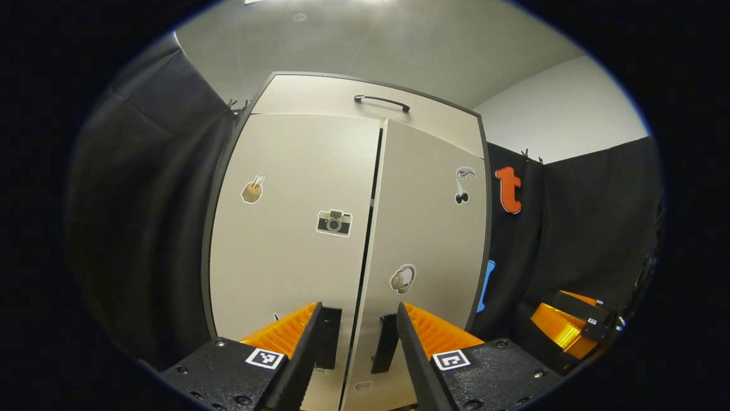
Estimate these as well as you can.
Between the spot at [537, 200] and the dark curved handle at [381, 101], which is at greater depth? The spot at [537, 200]
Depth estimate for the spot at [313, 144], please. 23 centimeters
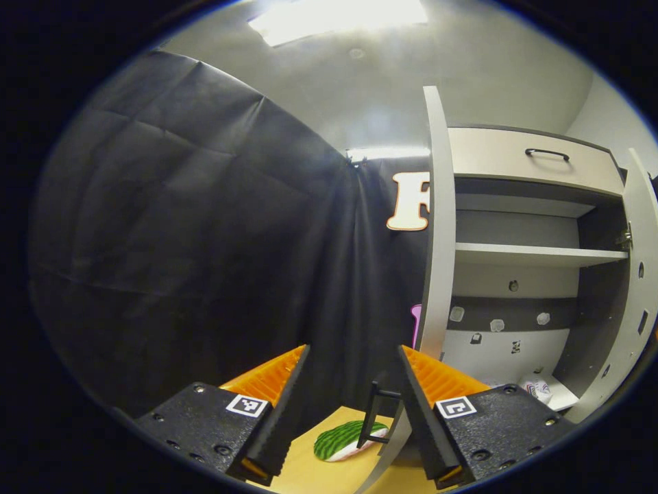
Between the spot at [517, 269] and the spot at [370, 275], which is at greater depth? The spot at [370, 275]
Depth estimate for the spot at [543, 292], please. 41 centimeters
